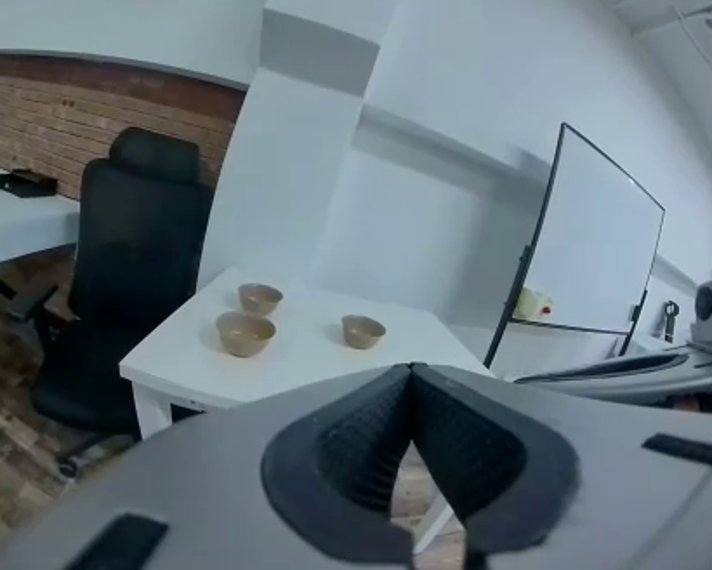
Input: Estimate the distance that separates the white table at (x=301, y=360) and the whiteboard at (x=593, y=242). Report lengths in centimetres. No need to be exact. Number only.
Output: 134
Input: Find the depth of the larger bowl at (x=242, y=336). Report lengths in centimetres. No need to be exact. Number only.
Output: 54
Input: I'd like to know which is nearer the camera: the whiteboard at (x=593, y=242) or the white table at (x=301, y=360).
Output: white table
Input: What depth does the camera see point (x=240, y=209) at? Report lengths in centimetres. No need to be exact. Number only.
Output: 89
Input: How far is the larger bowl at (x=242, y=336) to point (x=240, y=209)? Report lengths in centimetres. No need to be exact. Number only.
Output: 53
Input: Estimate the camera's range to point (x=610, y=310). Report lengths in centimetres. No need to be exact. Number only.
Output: 109
